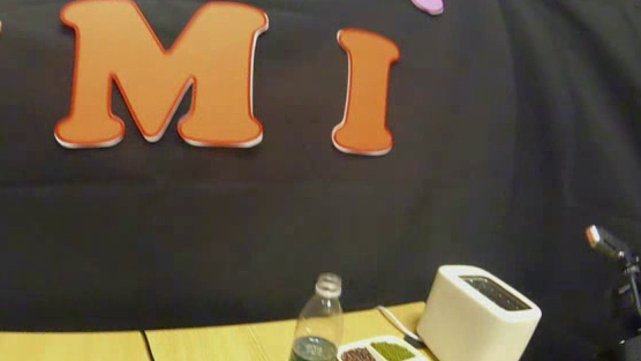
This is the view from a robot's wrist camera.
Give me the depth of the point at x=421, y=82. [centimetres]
81.4 centimetres.
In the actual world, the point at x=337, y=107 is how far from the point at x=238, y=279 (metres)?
0.431 metres.
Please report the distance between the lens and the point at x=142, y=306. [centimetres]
60.7 centimetres.
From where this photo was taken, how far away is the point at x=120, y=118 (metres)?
0.520 metres.
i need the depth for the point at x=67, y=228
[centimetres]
51.2 centimetres.
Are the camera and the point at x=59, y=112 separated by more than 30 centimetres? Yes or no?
Yes.
